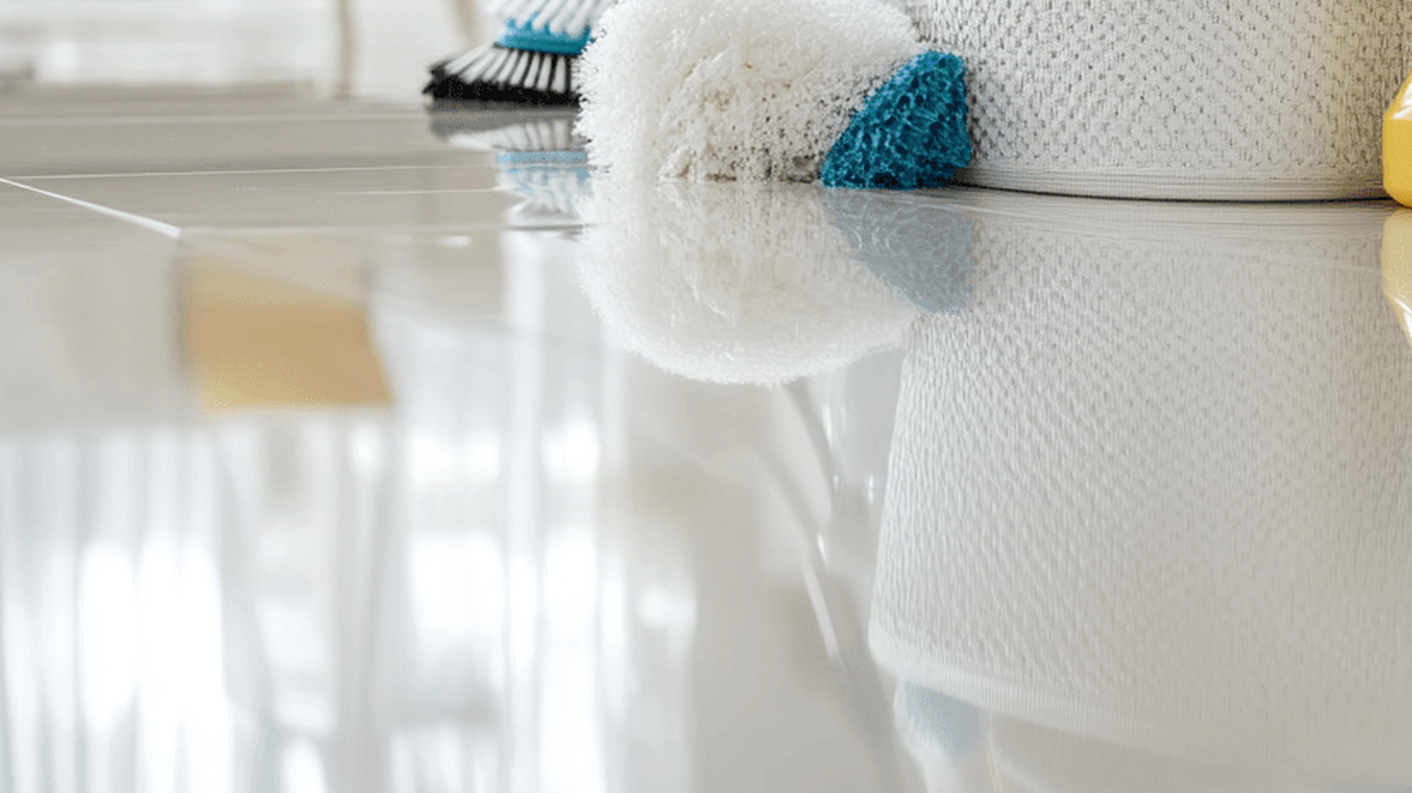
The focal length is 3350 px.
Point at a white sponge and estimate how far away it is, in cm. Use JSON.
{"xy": [737, 62], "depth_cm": 115.7}
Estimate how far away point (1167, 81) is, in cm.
111.3
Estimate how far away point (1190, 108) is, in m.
1.111
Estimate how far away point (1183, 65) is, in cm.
111.2
